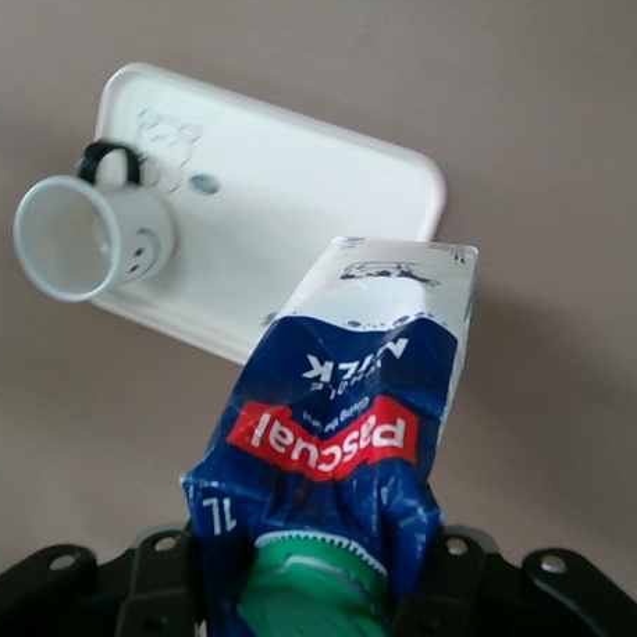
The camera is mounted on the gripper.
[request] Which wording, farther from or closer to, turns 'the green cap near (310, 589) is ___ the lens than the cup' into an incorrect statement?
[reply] Farther from.
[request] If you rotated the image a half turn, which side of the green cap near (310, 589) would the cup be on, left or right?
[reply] Right.
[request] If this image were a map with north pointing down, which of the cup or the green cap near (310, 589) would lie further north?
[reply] The green cap.
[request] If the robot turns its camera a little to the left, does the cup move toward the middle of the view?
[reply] Yes.
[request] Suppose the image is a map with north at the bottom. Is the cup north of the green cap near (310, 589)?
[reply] No.
